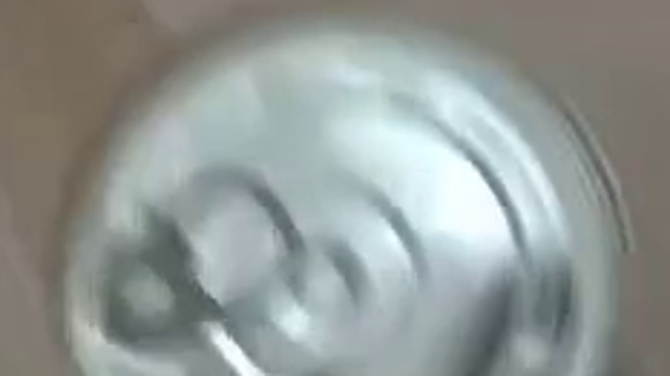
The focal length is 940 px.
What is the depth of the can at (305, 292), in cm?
17.9
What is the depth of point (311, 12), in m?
0.180
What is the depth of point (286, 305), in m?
0.175
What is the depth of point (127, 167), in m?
0.184
